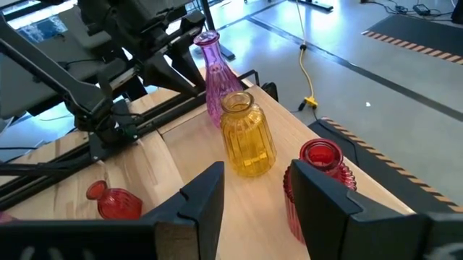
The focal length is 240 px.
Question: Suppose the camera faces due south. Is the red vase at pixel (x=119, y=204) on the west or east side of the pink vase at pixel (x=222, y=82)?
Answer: east

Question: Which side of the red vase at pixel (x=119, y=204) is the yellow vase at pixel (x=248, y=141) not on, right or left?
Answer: left

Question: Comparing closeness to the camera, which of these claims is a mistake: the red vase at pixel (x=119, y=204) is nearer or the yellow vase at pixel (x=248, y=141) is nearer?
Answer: the red vase is nearer

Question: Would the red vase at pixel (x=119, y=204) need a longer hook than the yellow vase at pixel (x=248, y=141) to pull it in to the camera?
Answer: yes

